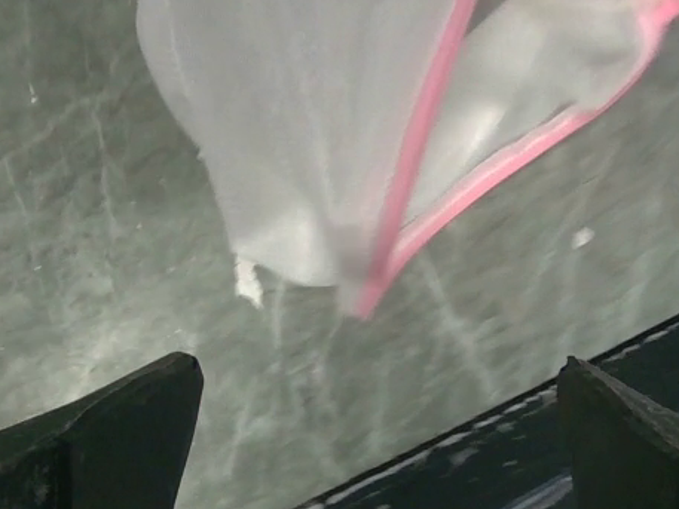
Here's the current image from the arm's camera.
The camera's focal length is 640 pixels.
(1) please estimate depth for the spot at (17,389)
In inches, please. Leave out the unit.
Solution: 10.0
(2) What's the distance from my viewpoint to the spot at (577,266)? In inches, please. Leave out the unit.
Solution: 13.2
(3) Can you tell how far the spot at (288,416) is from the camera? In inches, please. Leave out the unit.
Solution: 11.6
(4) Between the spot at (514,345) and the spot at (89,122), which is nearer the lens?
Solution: spot at (89,122)
